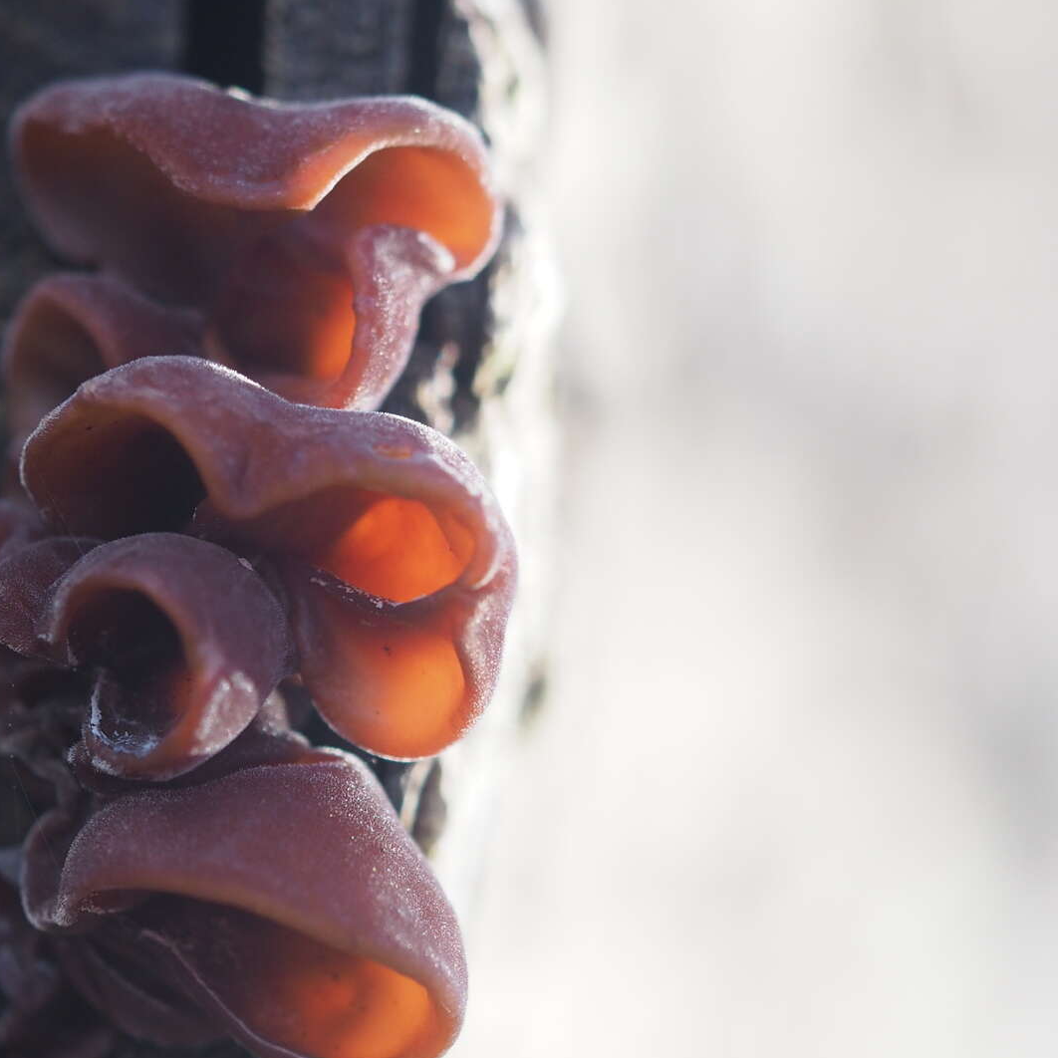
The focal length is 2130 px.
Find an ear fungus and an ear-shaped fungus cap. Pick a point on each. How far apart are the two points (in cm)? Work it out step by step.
Ear fungus: pixel (224, 579), depth ≈ 13.0 cm
Ear-shaped fungus cap: pixel (312, 526), depth ≈ 13.3 cm
Offset across the image ≈ 0.6 cm
Depth offset = 13.3 - 13.0 = 0.3 cm
Straight-line distance = √(offset across the image² + depth offset²) = √(0.6² + 0.3²) = 0.7 cm
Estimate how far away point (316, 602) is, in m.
0.137
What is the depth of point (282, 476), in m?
0.126
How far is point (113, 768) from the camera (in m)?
0.130
